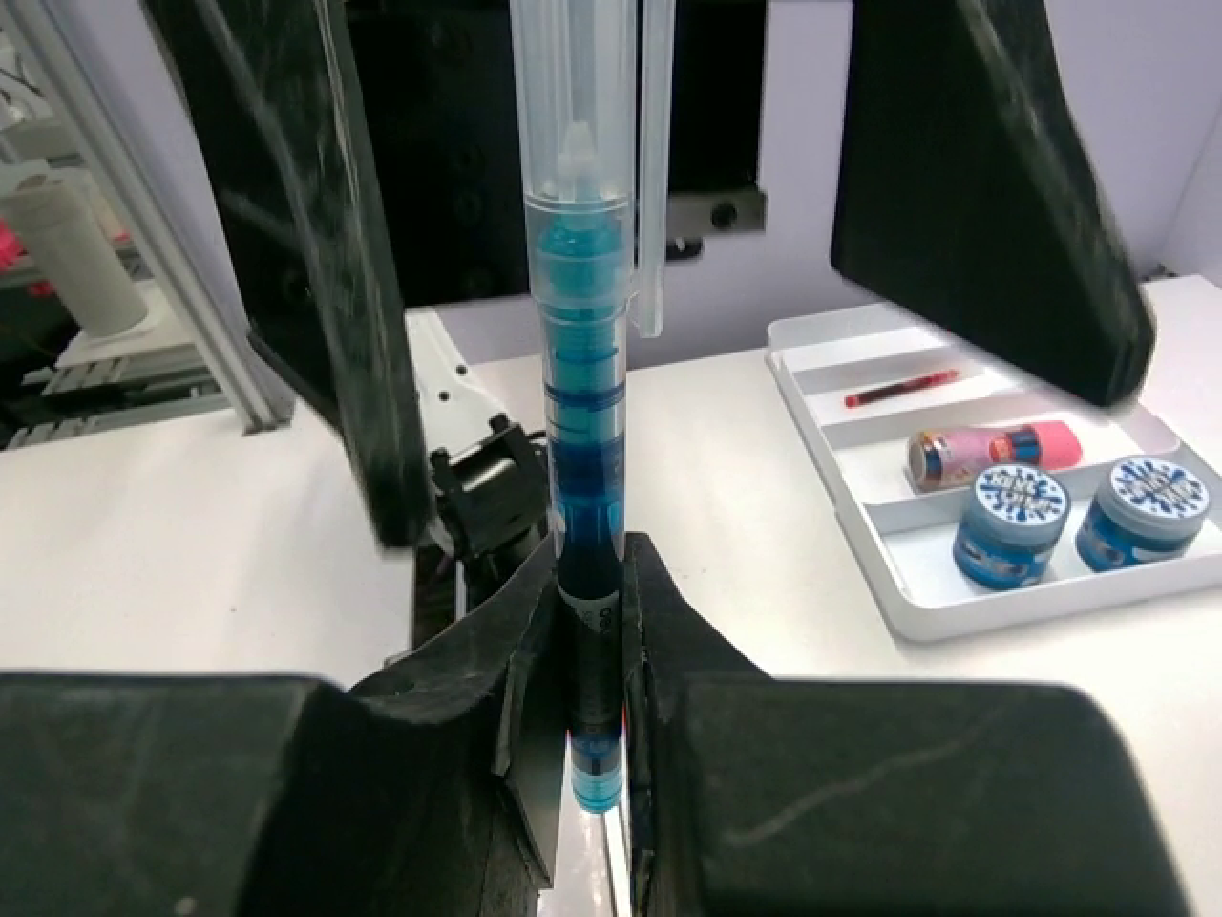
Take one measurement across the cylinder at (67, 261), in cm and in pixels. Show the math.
Physical size ≈ 8.3 cm
Edge pixels: (46, 277), (102, 237)
Size in pixels = √((102 - 46)² + (277 - 237)²) = 69 px
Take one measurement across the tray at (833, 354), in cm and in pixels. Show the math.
Physical size ≈ 27.5 cm
Edge pixels: (828, 486), (1161, 421)
Size in pixels = √((1161 - 828)² + (486 - 421)²) = 339 px
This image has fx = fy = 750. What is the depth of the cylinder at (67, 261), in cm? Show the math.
Depth = focal length · physical size / size in pixels = 750 · 8.3 / 69 = 90.2 cm
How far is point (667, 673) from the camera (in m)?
0.078
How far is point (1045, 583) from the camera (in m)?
0.495
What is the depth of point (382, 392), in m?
0.077
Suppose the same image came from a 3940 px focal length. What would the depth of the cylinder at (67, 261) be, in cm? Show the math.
Depth = focal length · physical size / size in pixels = 3940 · 8.3 / 69 = 473.9 cm
